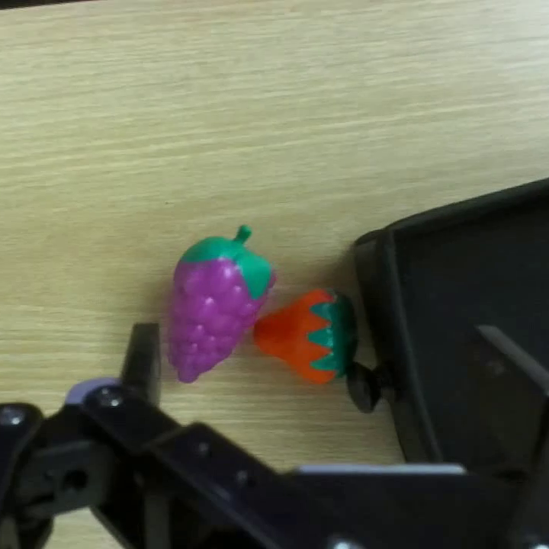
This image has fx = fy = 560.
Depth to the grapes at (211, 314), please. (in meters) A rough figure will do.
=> 0.24
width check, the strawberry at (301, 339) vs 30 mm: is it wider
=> yes
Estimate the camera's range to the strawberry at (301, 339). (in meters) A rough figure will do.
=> 0.26
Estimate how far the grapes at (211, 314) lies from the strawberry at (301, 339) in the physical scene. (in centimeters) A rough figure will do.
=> 5
